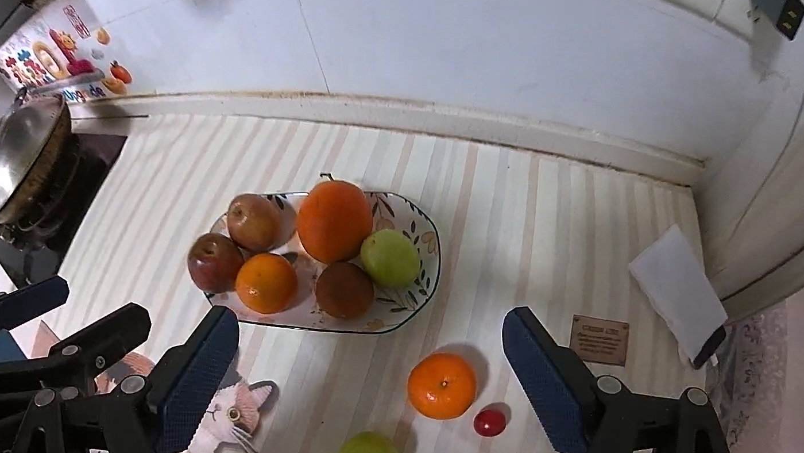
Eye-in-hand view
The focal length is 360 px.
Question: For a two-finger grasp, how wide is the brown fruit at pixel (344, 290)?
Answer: 0.054 m

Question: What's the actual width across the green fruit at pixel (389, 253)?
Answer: 0.051 m

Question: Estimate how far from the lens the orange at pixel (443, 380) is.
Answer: 0.275 m

